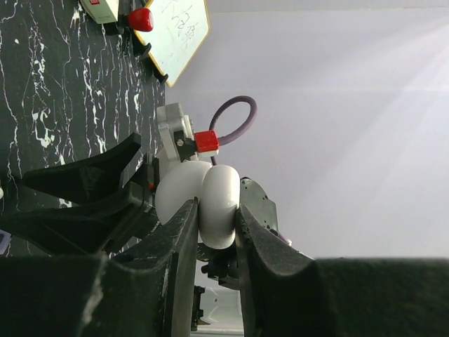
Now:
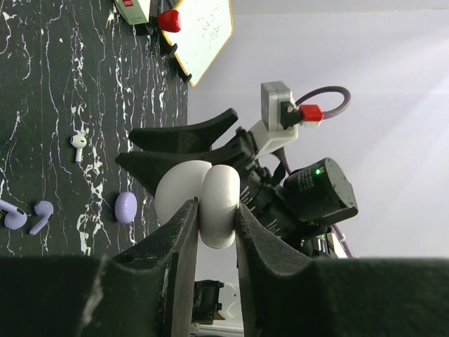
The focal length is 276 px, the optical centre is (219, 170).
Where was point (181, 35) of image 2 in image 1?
[154, 34]
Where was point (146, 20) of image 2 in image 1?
[115, 19]
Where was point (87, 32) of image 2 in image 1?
[48, 32]
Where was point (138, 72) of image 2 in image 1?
[109, 74]
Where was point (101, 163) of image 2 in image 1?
hidden
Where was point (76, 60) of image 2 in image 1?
[37, 63]
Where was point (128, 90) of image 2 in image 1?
[99, 92]
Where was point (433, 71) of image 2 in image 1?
[406, 68]
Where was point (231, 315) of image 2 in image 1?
[215, 320]
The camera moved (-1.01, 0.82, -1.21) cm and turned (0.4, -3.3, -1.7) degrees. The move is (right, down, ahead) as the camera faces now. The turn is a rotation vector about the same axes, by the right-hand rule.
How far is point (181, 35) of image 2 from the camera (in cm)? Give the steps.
Same point in image 1: (154, 34)
Lens distortion: small
Without the rotation = (154, 34) rotated by (-0.4, 3.3, 1.7) degrees = (175, 36)
Disparity in x = 175 − 181 = -6 px, too small to triangulate
Estimated depth ≈ 59.8 cm
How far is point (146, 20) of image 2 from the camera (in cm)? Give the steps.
Same point in image 1: (115, 19)
Lens distortion: small
Without the rotation = (115, 19) rotated by (-0.4, 3.3, 1.7) degrees = (137, 22)
Disparity in x = 137 − 146 = -9 px, too small to triangulate
Estimated depth ≈ 43.3 cm
